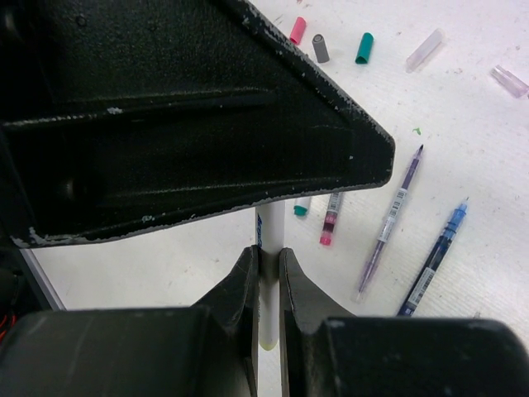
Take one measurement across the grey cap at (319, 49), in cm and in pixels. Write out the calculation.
Physical size ≈ 2.9 cm
Opposite edges: (316, 35), (323, 62)
Size in the image = √((323 − 316)² + (62 − 35)²) = 28 px
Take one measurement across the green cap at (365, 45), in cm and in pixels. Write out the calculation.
Physical size ≈ 3.3 cm
Opposite edges: (360, 64), (369, 33)
Size in the image = √((369 − 360)² + (64 − 33)²) = 32 px
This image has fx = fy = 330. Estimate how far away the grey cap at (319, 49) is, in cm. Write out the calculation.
Distance = focal length × physical size ÷ size in the image = 330 × 2.9 ÷ 28 = 34.2 cm
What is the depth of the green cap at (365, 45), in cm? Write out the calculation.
Distance = focal length × physical size ÷ size in the image = 330 × 3.3 ÷ 32 = 34.0 cm
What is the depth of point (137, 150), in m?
0.073
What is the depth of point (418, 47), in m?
0.316
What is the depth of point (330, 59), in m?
0.348
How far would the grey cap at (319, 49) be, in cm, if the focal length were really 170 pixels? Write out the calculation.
Distance = focal length × physical size ÷ size in the image = 170 × 2.9 ÷ 28 = 17.6 cm
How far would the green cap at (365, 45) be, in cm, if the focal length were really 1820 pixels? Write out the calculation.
Distance = focal length × physical size ÷ size in the image = 1820 × 3.3 ÷ 32 = 187.7 cm
